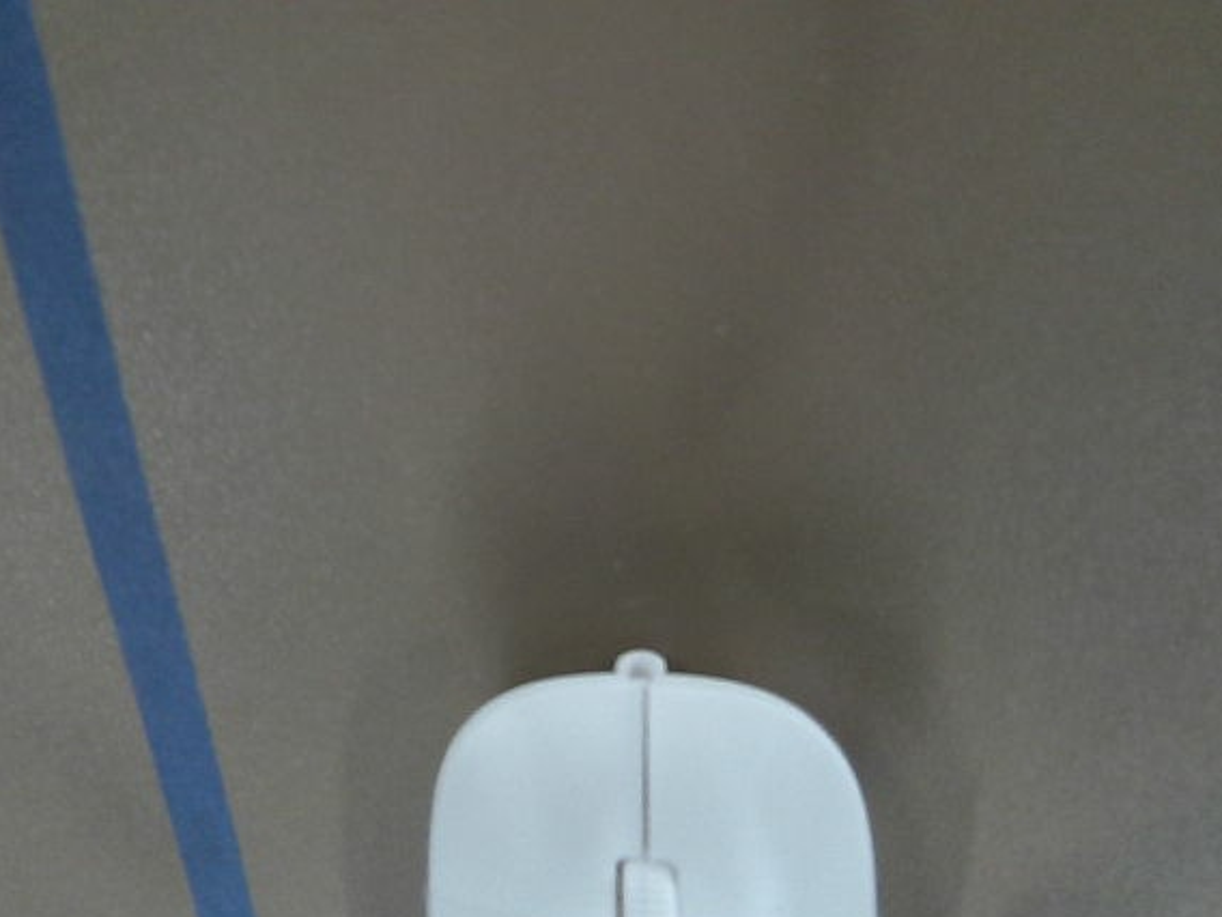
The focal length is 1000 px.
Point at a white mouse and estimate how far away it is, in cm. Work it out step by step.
Position in the image: (650, 849)
Edges: (431, 841), (870, 841)
Apparent span = 870 - 431 = 439 px
Actual span ~ 5.7 cm
Distance = focal length * actual span / apparent span = 1000 * 5.7 / 439 = 13.0 cm
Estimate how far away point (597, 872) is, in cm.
12.8
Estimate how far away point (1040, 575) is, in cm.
12.5
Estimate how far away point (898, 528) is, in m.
0.124
